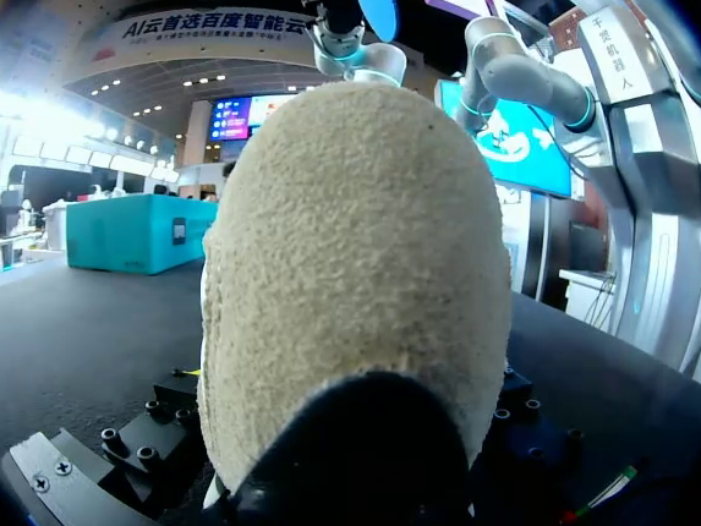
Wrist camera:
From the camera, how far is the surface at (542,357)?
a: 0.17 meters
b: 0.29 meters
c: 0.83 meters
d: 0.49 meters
a: 0.17 meters
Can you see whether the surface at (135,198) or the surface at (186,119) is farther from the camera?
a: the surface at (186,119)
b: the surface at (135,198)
a: the surface at (186,119)
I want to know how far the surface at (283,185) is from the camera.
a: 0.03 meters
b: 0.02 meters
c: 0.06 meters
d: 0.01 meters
c: 0.06 meters
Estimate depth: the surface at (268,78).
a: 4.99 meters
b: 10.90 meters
a: 4.99 meters
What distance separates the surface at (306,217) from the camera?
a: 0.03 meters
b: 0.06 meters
b: 0.06 meters
